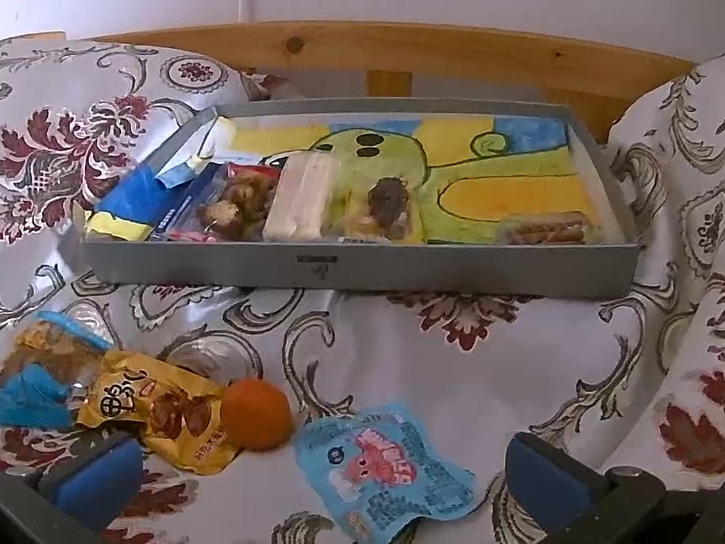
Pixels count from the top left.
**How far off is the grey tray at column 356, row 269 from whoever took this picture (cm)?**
Depth: 31.6 centimeters.

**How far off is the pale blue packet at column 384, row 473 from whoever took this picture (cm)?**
Depth: 23.5 centimeters.

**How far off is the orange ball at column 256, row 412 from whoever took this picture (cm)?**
Depth: 27.2 centimeters.

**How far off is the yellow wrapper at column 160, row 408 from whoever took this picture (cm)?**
Depth: 28.9 centimeters.

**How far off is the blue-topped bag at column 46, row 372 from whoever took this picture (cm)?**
Depth: 29.6 centimeters.

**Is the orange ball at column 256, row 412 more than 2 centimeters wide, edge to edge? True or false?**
True

